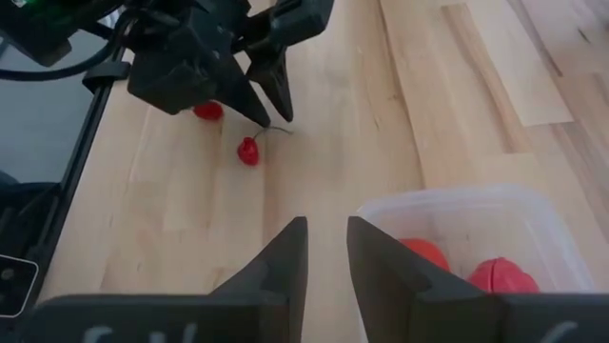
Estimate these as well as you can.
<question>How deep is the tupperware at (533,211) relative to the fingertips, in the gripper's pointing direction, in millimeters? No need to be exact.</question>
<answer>Roughly 112 mm.</answer>
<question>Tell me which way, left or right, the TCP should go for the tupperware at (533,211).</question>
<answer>For the tupperware at (533,211), it's right.</answer>
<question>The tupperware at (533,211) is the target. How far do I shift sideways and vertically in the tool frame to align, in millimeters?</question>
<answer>Go 165 mm right and 53 mm down.</answer>
